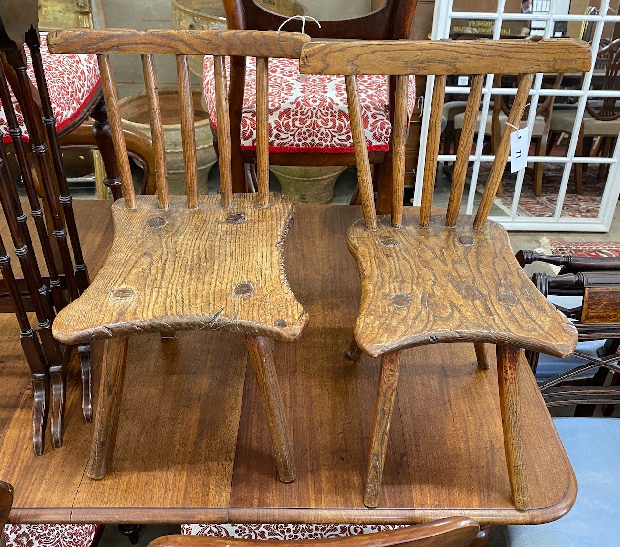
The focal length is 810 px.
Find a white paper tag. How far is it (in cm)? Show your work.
Position in the image: (519, 149)
Opposite edges: (516, 172), (520, 129)
Size in pixels = sqrt((520 - 516)^2 + (172 - 129)^2) = 43 px
True size ≈ 6.7 cm
Depth = focal length * true size / size in pixels = 810 * 6.7 / 43 = 126.2 cm
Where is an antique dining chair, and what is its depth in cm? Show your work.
Position in the image: (441, 248)
Opposite edges: (430, 43), (520, 509)
Size in pixels = sqrt((520 - 430)^2 + (509 - 43)^2) = 475 px
True size ≈ 68.2 cm
Depth = focal length * true size / size in pixels = 810 * 68.2 / 475 = 116.3 cm
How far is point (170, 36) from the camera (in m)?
1.192
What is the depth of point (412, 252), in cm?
121.8
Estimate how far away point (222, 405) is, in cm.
130.7
